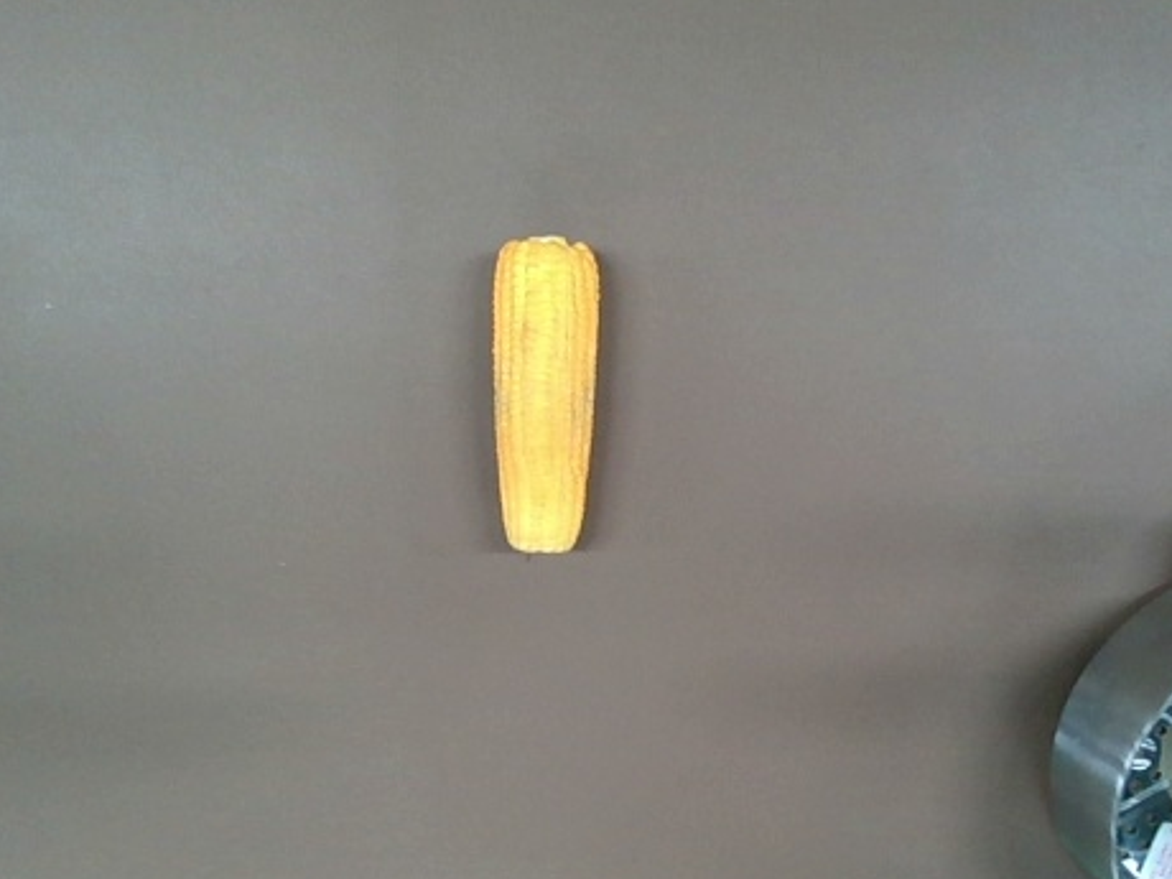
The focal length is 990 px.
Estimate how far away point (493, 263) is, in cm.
50.2
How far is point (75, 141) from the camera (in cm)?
48.1
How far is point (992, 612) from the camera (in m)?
0.56
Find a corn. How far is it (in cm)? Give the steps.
Pixel: (543, 347)
Edge pixels: (545, 238), (545, 551)
Size in pixels = 551 - 238 = 313 px
Actual size: about 15.2 cm
Depth = focal length * actual size / size in pixels = 990 * 15.2 / 313 = 48.1 cm
